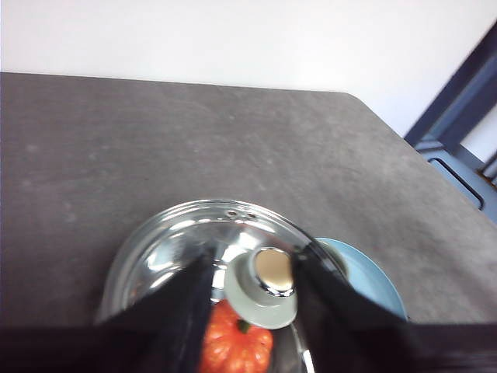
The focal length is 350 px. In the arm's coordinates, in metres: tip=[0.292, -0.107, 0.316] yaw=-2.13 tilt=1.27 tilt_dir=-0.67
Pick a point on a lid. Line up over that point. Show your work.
Lid: pixel (195, 242)
Going straight down, the gripper lands: below the image
Error right in the image ≈ 0.002 m
Error up in the image ≈ 0.178 m
Image right, in the arm's axes = (cos(yaw), sin(yaw)) = (cos(-2.13), sin(-2.13)) = (-0.531, -0.848)
Image up, in the arm's axes = (-sin(yaw), cos(yaw)) = (0.848, -0.531)
Move = error right * image right + error up * image up = 0.002 * (-0.531, -0.848) + 0.178 * (0.848, -0.531) = (0.150, -0.096) m
Target = tip + move = (0.292, -0.107) + (0.150, -0.096) = (0.442, -0.203) m
Length of the move = sqrt(0.150^2 + (-0.096)^2) = 0.178 m
Lined up to begin with (within 0.02 m)? 0.178 >= 0.02, so no
